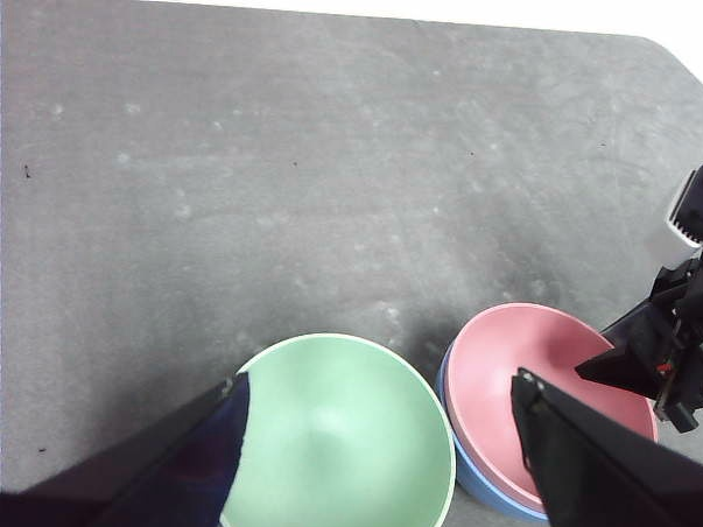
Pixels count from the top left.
1. Image-space vertical direction needed to move the green bowl located at <339, 448> onto the red bowl located at <496, 362>: up or down?
Up
2. Given the red bowl located at <496, 362>, is the green bowl located at <339, 448> left or right of it in the image?
Left
3. Would a 10 cm forward shift leave the gripper's fingertips short of the green bowl located at <339, 448>? Answer yes or no.
Yes
4. If the gripper moves 43 cm forward, will its fingertips undershoot the red bowl located at <496, 362>? Answer yes or no.
No
